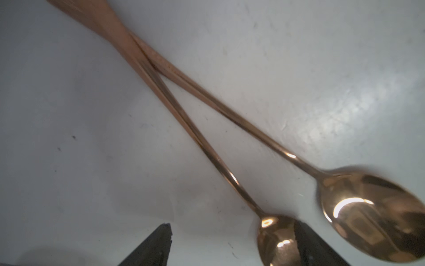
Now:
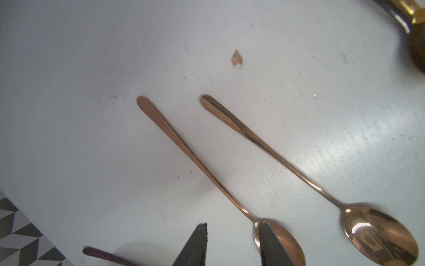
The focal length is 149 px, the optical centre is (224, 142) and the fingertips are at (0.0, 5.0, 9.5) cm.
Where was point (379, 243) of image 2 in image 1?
[378, 230]
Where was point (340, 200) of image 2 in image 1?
[316, 166]
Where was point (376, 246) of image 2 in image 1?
[373, 236]
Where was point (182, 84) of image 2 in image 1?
out of view
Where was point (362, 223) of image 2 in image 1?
[350, 198]
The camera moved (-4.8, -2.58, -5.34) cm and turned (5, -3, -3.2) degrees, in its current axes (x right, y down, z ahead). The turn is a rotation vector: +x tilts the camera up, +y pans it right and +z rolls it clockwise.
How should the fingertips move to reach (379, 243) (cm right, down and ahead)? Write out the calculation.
In image 1: (378, 230)
Lens distortion: small
Corrected for the turn = (378, 230) rotated by (-5, 3, 3.2) degrees = (400, 265)
Parallax in y = 265 - 243 = 22 px
Pixels from centre = 265 - 142 = 123 px
Depth = (focal length · move down - pixels from centre · move ahead) / parallax = (149 · (-2.58) - 123 · (-5.34)) / 22 = (-384.42 - (-656.82)) / 22 = 272.4 / 22 = 12.4 cm
Right of the camera ≈ 13.0 cm
Down from the camera ≈ 7.9 cm
From the fingertips = (right, down, depth) - fingertips = (13.0, 7.9, 12.4) - (0.0, 5.0, 9.5) = (13.0, 2.9, 2.9) cm
Would closing now pinch that exact spot? no
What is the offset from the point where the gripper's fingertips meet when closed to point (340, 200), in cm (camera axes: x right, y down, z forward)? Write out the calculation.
In image 1: (316, 166)
Lens distortion: small, but non-square pixels can throw off triangulation
Depth by eye ≈ 13.4 cm
Right of the camera ≈ 10.3 cm
Down from the camera ≈ 4.8 cm
From the fingertips = (right, down, depth) - fingertips = (10.3, 4.8, 13.4) - (0.0, 5.0, 9.5) = (10.3, -0.2, 3.9) cm
Would closing now pinch that exact spot? no
